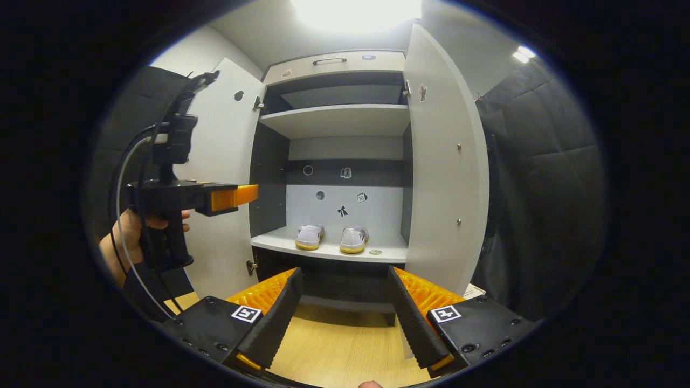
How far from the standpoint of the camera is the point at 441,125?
0.667 ft

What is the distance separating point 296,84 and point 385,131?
0.392 meters

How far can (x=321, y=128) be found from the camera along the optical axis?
582mm

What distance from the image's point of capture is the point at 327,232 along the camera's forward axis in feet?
2.135

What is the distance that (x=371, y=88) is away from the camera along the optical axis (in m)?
0.501

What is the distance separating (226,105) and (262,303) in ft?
1.630

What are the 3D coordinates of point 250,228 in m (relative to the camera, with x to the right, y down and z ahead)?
(-0.302, 0.110, 0.473)

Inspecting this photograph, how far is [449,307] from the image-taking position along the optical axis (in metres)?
0.063

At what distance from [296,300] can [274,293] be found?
32 mm

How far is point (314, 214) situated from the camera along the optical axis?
0.698 m

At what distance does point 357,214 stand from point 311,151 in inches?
13.88

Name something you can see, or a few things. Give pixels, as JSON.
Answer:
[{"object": "wooden floor", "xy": [334, 345]}]

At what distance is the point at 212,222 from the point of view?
32.3 centimetres

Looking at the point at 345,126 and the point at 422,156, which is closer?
the point at 422,156

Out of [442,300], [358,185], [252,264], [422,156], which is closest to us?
[442,300]

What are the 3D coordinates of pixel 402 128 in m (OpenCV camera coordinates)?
(0.199, -0.280, 0.544)

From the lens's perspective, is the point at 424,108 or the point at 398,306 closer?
the point at 398,306

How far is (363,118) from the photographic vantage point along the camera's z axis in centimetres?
49.2
